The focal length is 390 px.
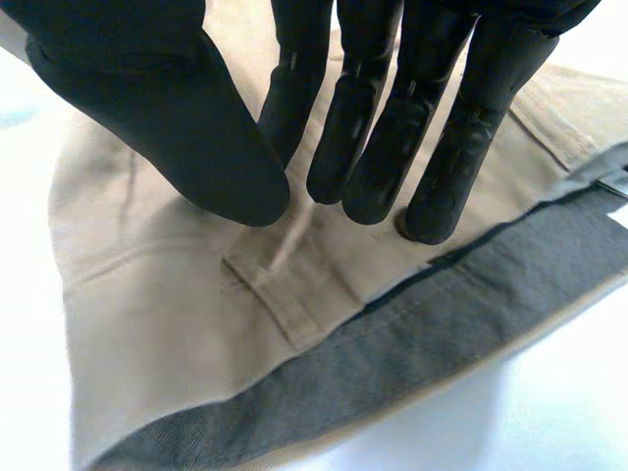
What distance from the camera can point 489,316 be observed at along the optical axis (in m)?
0.15

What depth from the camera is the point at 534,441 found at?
130 mm

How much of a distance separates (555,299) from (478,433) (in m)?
0.06

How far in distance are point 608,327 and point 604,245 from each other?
3.7 cm

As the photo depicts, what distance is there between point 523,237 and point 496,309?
40 mm

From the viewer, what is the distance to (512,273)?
159 millimetres

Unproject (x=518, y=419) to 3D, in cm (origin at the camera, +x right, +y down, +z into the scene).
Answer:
(7.3, 6.5, 13.4)

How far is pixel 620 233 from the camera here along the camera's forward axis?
0.552 ft

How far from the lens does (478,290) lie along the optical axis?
0.508 feet

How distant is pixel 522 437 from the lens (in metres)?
0.13

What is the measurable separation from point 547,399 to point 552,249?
0.06 metres

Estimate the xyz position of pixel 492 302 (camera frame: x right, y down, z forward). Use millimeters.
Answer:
(72, 28, 152)

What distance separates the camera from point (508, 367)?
14.1cm

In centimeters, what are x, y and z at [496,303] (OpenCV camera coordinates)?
(7.3, 2.8, 15.2)

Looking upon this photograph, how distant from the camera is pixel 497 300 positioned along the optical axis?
0.15 meters

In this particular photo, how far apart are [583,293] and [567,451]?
5.7 centimetres

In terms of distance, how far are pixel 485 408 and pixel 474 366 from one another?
0.01 metres

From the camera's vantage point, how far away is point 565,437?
0.13 meters
